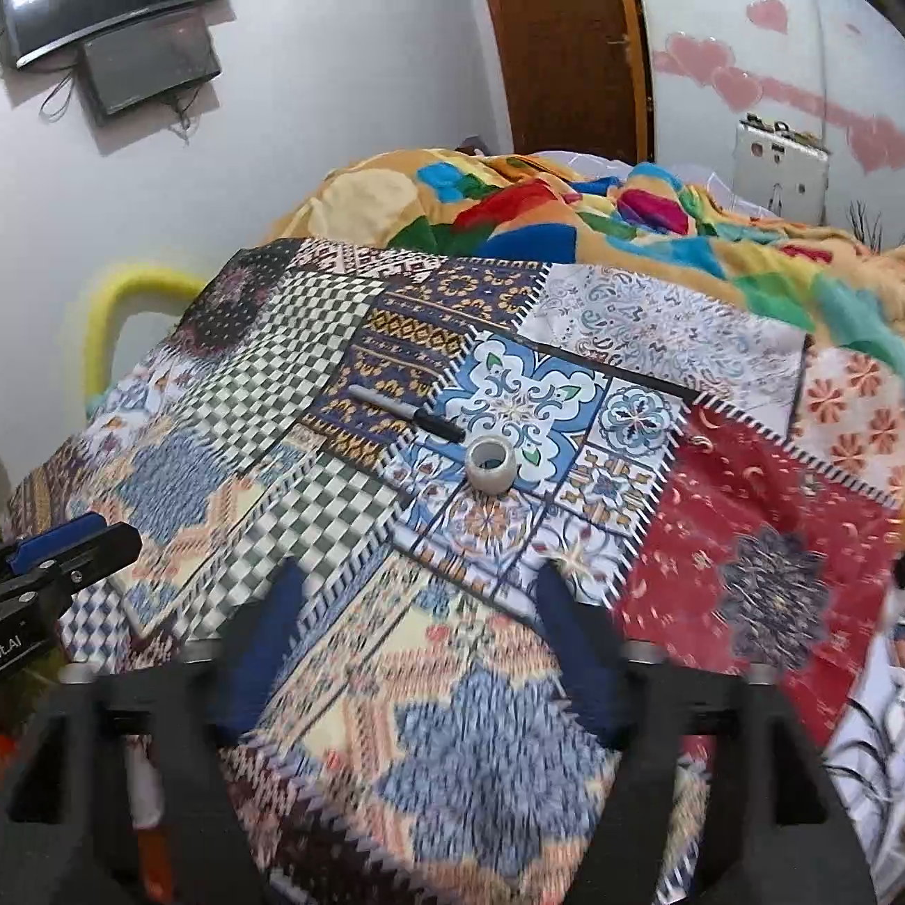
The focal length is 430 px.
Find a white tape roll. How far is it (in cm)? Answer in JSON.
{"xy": [491, 460], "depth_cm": 31.4}
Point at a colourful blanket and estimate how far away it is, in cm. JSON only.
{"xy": [723, 262], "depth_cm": 32.6}
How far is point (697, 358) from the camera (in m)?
0.285
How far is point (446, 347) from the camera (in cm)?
39.6
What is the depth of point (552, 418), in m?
0.338
